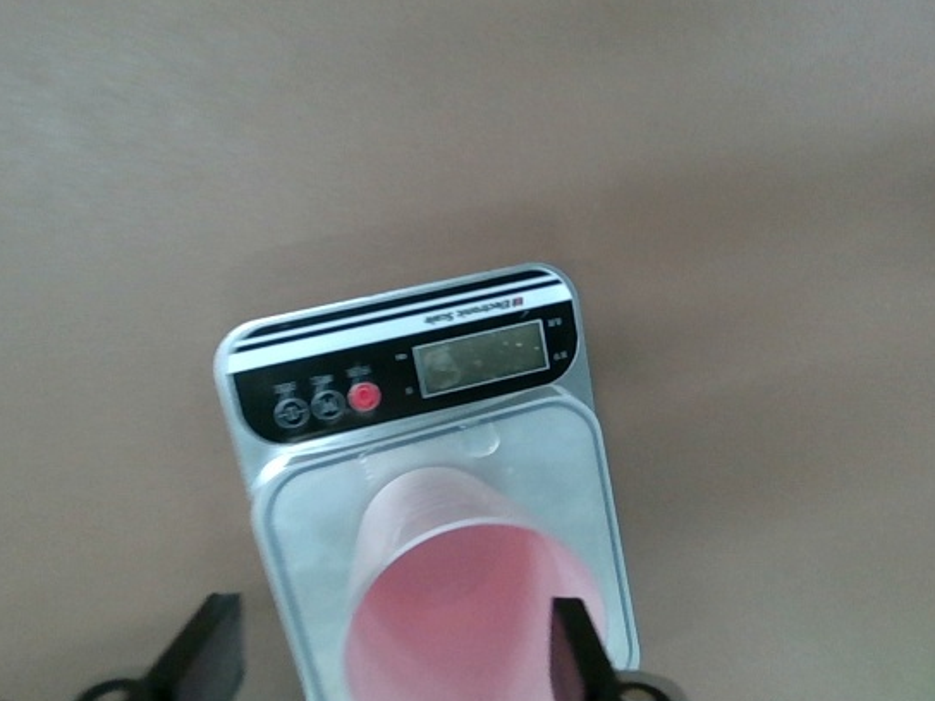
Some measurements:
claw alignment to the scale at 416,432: Right: 0.001 m / up: 0.029 m.
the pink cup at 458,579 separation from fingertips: 0.129 m.
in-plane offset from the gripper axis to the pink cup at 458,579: Right: 0.019 m / down: 0.039 m.
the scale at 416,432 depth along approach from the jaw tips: 0.106 m.
